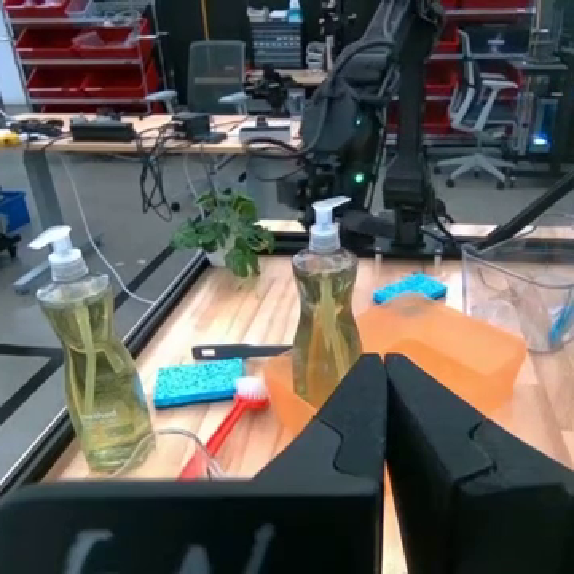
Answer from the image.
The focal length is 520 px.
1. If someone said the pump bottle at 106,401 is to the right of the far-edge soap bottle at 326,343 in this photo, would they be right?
no
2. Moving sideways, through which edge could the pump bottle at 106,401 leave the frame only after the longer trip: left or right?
right
